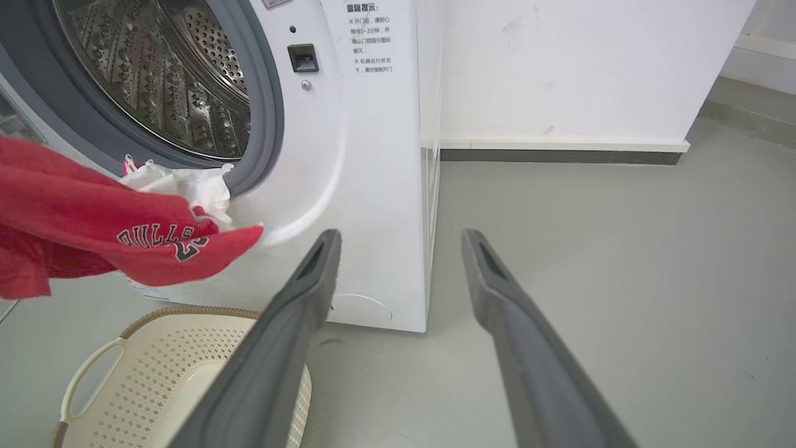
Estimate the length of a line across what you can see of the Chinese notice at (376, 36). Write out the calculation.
Actual span ≈ 3.4 cm
Edges: (348, 40), (393, 35)
Span in pixels = √((393 − 348)² + (40 − 35)²) = 45 px
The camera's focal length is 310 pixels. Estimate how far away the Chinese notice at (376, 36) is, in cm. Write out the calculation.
Distance = focal length × actual span / span in pixels = 310 × 3.4 / 45 = 23.4 cm
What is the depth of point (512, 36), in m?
0.721
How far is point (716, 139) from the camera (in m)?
0.929
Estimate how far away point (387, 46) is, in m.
0.231
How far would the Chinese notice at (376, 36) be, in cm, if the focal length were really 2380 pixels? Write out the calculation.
Distance = focal length × actual span / span in pixels = 2380 × 3.4 / 45 = 179.8 cm
